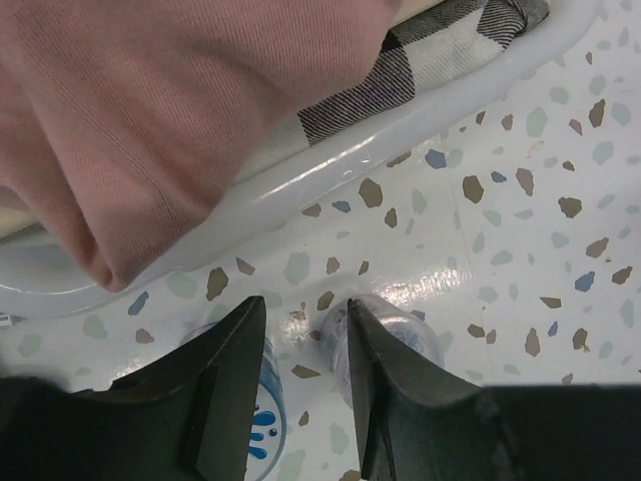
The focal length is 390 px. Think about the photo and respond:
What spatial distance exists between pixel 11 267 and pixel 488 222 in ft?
0.837

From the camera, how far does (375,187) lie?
249mm

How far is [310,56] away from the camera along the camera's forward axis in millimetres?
82

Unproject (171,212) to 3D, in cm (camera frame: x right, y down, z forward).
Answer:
(-3.8, -0.8, 9.6)

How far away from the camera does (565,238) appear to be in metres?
0.277

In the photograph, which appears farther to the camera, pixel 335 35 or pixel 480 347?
pixel 480 347

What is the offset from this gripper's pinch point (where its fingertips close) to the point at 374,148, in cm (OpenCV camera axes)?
(2.5, -5.9, -0.6)

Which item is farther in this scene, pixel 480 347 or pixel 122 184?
pixel 480 347

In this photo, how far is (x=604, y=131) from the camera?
27.7 centimetres

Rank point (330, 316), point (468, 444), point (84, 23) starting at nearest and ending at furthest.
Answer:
1. point (468, 444)
2. point (84, 23)
3. point (330, 316)

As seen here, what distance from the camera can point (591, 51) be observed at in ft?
0.890

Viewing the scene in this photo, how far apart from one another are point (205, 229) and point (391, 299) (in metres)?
0.156

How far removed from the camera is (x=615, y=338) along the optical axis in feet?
0.952

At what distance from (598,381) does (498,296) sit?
110 millimetres

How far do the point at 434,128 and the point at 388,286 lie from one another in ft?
0.427

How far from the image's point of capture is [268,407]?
17.5 centimetres

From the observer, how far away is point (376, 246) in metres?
0.252

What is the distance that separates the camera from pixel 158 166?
9.2 centimetres

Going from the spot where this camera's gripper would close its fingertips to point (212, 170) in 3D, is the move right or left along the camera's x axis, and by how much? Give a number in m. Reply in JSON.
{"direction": "left", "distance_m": 0.021}

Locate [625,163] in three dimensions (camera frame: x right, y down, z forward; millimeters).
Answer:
(218, -58, 282)

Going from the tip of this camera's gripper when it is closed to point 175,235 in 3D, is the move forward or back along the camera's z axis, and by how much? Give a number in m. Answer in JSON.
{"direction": "back", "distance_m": 0.046}

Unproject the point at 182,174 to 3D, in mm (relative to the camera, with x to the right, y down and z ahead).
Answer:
(-36, -17, 97)

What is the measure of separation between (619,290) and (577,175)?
9.3 centimetres

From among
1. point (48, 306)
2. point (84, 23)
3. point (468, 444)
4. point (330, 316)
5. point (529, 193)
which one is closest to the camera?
point (468, 444)

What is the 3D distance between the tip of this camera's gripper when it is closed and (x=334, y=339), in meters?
0.109

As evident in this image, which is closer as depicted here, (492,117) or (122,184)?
(122,184)

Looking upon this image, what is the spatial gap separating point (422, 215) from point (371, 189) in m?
0.039
